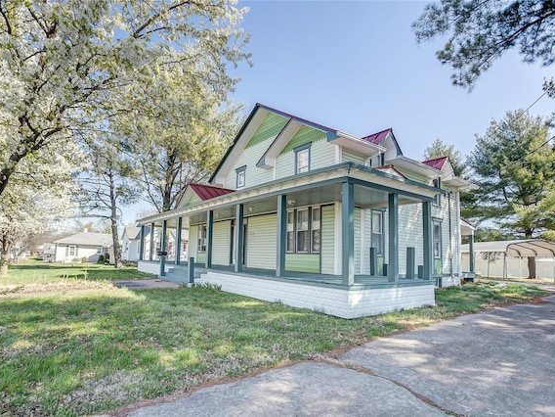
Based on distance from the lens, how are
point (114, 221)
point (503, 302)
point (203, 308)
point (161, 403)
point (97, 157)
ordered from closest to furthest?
point (161, 403)
point (97, 157)
point (203, 308)
point (503, 302)
point (114, 221)

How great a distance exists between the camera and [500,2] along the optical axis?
7927 millimetres

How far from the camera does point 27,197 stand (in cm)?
1518

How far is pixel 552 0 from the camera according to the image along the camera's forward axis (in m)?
7.61

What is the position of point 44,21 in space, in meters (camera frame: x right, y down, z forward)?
(-3.33, -2.67, 4.57)

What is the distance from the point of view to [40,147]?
5085 millimetres

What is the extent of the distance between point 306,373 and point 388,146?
33.6 ft

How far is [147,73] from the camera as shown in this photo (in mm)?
4942

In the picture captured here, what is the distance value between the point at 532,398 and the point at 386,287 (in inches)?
169

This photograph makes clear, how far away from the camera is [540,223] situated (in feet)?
75.2

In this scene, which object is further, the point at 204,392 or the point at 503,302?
the point at 503,302

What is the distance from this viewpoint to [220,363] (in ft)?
13.9

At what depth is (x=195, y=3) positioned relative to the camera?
597 cm

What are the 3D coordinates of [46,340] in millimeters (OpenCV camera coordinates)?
(-3636, 2065, 5034)

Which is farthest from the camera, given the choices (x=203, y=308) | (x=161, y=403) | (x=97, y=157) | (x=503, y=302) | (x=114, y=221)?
(x=114, y=221)

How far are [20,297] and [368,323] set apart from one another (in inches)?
365

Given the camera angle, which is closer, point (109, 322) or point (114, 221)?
point (109, 322)

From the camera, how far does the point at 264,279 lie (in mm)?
9376

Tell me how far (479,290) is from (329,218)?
745cm

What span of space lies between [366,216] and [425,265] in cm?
276

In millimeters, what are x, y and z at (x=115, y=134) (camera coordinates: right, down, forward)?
(-2862, -1305, 5692)

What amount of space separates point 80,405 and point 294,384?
2191mm

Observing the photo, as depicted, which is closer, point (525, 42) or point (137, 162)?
point (137, 162)
